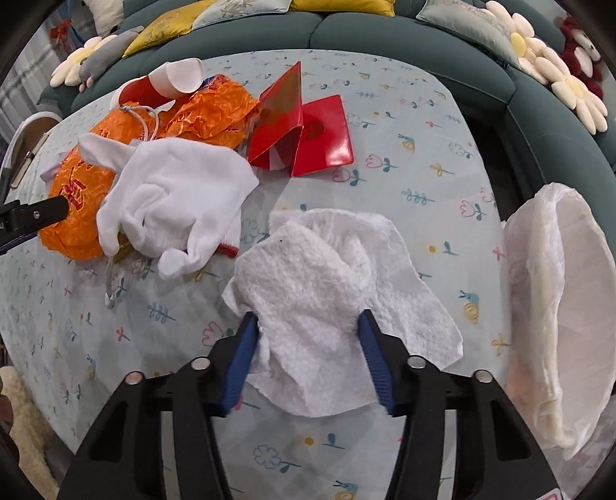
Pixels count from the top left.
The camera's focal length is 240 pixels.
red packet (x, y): column 308, row 134
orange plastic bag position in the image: column 216, row 112
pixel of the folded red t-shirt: no folded red t-shirt visible
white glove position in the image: column 173, row 207
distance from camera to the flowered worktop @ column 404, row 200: 14.8 cm
